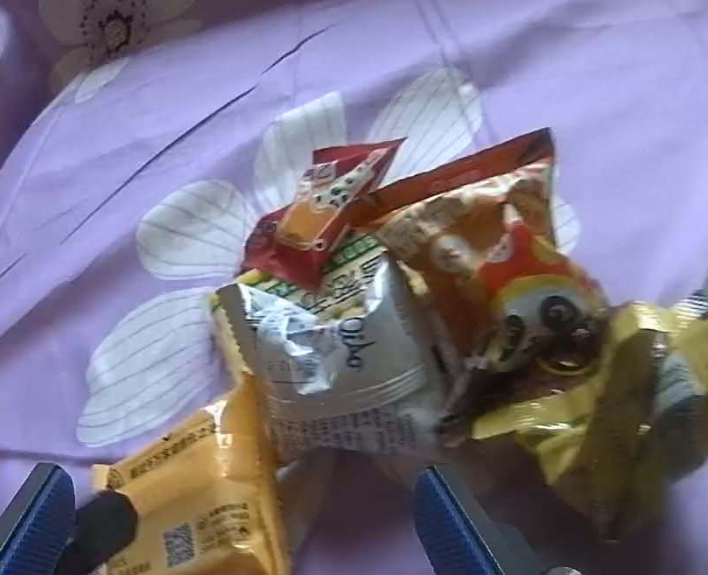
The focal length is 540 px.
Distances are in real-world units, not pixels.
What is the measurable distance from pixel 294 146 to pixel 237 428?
169mm

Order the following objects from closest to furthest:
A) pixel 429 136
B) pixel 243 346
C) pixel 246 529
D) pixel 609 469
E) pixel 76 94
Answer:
1. pixel 609 469
2. pixel 246 529
3. pixel 243 346
4. pixel 429 136
5. pixel 76 94

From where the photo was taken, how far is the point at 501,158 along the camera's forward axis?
0.588ft

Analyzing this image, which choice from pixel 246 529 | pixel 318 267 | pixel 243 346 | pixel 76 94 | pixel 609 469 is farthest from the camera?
pixel 76 94

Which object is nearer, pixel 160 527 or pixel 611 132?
pixel 160 527

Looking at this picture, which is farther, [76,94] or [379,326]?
[76,94]

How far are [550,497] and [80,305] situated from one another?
25.5 cm

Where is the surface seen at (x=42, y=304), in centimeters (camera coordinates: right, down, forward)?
(-18.4, 0.8, 28.2)

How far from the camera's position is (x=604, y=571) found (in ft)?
0.455

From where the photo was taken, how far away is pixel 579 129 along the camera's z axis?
0.241 m

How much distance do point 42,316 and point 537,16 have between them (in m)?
0.352

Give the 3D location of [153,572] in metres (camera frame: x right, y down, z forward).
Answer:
(-0.064, 0.096, 0.154)

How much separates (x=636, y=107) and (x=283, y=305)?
0.204 metres

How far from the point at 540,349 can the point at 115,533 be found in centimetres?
13.4

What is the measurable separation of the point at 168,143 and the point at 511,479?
11.42 inches

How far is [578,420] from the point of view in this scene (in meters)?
0.138

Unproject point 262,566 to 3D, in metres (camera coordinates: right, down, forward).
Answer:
(-0.025, 0.084, 0.145)

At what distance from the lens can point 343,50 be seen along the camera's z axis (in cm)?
33.7

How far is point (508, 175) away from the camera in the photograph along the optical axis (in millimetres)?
169

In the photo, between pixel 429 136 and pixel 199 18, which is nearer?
pixel 429 136

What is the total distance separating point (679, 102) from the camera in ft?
0.753

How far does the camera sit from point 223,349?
0.224 metres

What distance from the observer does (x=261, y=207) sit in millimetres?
277
